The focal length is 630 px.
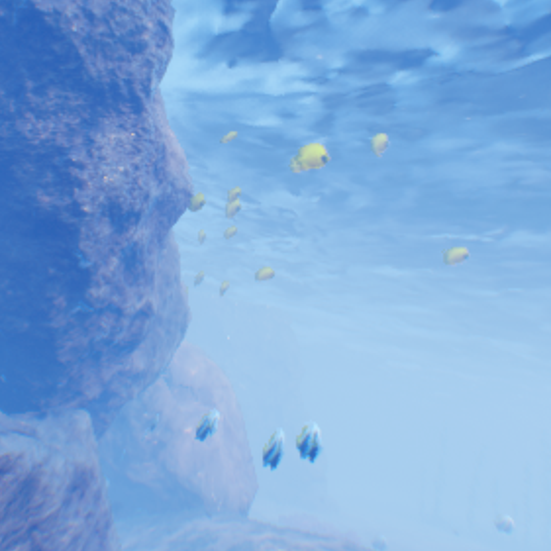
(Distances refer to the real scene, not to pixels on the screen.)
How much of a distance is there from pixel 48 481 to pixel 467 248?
2169 centimetres

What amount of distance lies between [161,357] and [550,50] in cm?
1191

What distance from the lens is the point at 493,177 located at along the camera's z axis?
20360mm

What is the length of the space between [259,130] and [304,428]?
12.4 m

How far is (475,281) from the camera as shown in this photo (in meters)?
33.0

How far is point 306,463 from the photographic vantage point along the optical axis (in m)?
44.4

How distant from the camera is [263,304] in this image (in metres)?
51.9

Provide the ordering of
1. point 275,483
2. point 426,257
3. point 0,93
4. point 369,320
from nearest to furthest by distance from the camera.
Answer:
1. point 0,93
2. point 426,257
3. point 275,483
4. point 369,320

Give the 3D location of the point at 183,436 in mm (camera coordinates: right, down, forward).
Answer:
(-2956, 4722, 20856)

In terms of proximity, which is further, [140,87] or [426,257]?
[426,257]

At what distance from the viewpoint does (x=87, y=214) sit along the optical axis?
10.5 m

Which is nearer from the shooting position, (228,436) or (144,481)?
(144,481)

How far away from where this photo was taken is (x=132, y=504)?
69.4 ft

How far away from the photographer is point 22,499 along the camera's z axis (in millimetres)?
9770

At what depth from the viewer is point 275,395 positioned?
163 feet

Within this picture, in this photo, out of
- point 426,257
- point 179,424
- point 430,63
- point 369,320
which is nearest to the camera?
point 430,63

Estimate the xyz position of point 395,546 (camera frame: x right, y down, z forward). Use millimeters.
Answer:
(5817, 13087, 36474)

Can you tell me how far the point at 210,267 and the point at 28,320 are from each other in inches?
1225

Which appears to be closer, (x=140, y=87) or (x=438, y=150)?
(x=140, y=87)

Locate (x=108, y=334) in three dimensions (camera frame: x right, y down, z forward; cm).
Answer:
(-330, 105, 1259)

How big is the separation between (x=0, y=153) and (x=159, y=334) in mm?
7460

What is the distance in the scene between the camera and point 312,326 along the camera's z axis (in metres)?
58.5

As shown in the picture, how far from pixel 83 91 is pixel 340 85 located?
26.2ft
